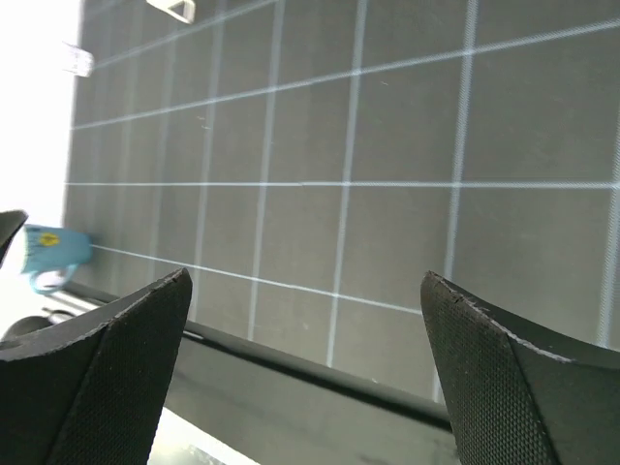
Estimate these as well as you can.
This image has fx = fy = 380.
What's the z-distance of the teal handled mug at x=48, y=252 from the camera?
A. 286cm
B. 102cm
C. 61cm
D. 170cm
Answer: C
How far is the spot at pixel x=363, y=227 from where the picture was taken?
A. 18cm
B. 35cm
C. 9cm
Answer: B
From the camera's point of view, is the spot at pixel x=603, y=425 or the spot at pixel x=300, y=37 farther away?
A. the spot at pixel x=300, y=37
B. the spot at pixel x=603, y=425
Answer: A
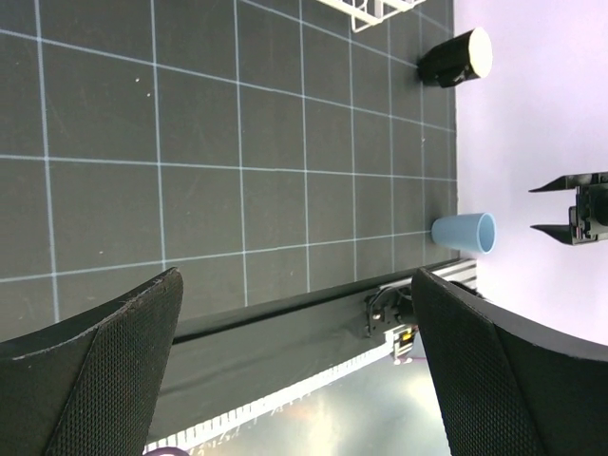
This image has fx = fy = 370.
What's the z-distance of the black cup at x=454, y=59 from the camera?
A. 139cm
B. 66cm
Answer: B
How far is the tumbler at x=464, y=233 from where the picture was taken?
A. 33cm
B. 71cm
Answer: B
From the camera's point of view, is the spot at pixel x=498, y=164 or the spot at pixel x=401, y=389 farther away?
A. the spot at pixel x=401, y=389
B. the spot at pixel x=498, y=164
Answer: B
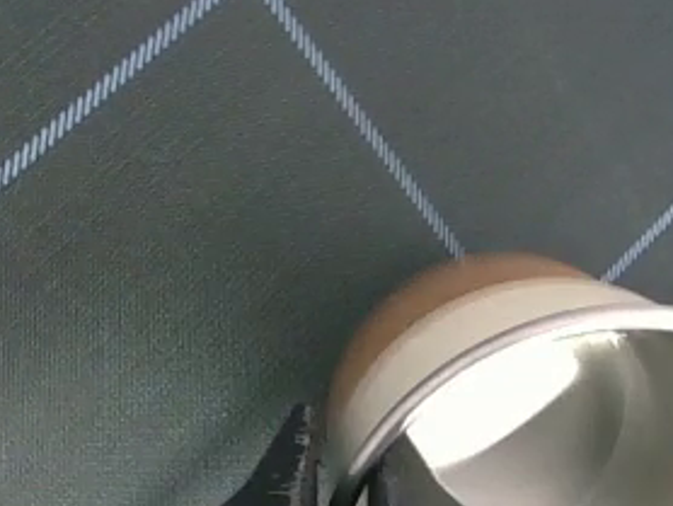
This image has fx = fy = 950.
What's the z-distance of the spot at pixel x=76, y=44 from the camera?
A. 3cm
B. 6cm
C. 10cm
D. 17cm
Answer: D
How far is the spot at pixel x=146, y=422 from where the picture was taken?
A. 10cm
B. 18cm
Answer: B
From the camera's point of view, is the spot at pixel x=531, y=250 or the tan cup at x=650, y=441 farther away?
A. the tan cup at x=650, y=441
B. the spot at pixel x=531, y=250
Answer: B
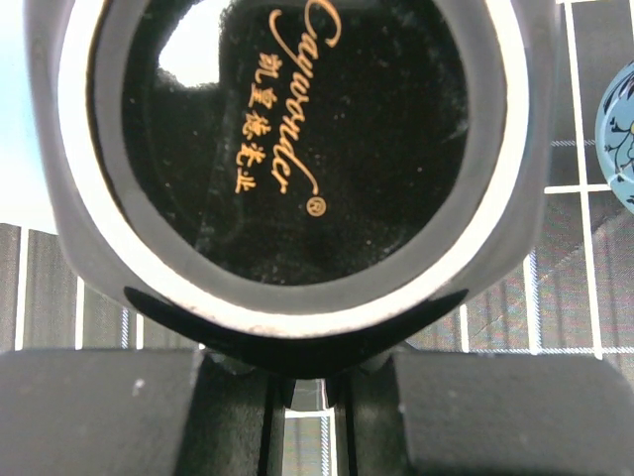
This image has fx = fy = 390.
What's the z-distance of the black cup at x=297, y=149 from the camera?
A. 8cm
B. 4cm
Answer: A
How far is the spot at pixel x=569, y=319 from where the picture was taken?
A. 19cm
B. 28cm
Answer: A
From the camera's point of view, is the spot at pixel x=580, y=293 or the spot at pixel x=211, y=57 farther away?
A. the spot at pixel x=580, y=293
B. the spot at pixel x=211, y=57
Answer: A
